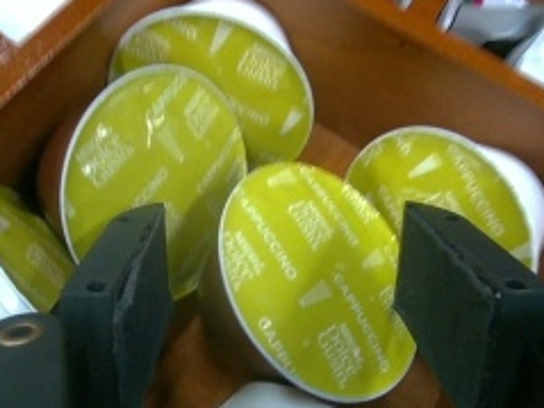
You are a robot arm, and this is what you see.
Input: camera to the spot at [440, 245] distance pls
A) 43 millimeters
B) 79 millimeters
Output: B)
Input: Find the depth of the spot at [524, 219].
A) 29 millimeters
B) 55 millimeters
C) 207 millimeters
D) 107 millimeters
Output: D)
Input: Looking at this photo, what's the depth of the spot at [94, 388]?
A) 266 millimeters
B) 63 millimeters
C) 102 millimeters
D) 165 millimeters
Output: B)
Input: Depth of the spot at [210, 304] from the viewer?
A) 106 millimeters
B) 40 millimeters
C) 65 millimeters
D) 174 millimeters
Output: A)
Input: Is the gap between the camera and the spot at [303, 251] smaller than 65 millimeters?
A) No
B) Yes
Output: A)
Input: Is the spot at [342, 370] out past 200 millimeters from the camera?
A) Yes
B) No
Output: B)
